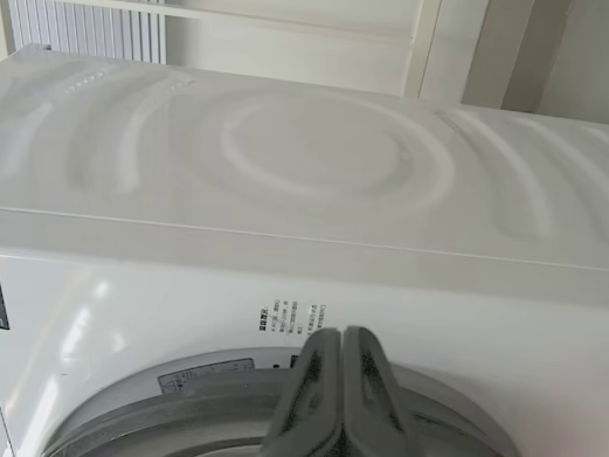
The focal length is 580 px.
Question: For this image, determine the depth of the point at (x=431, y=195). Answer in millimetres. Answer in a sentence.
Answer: The point at (x=431, y=195) appears at a camera distance of 523 millimetres.

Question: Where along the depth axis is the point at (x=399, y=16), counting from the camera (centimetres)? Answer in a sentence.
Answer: The camera is separated from the point at (x=399, y=16) by 119 centimetres.

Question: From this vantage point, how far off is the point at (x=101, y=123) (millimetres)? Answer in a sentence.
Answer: The point at (x=101, y=123) lies at roughly 571 millimetres from the camera.

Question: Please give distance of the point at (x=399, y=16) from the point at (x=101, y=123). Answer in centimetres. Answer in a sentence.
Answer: The straight-line distance between the point at (x=399, y=16) and the point at (x=101, y=123) is 80 centimetres.

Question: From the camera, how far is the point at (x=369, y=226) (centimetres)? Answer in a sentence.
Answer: The distance from the camera to the point at (x=369, y=226) is 46 centimetres.

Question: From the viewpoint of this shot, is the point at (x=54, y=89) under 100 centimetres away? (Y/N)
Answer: Y

